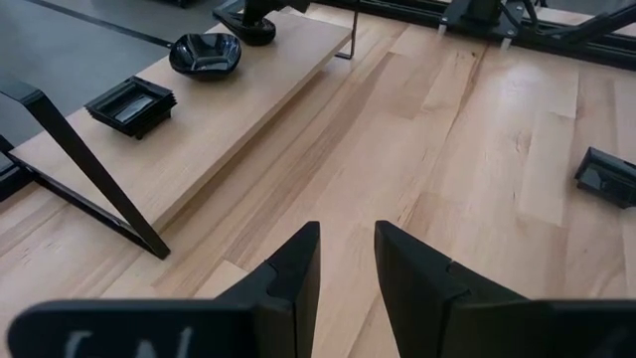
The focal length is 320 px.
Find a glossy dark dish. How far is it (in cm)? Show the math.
Position in the image: (204, 54)
Edge pixels: (169, 57), (239, 57)
Size in pixels = 239 − 169 = 70 px
True size ≈ 8.6 cm
Depth = focal length × true size ÷ size in pixels = 320 × 8.6 ÷ 70 = 39.3 cm
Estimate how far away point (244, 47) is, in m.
0.458
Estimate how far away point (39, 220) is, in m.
0.327
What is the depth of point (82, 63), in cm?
230.2
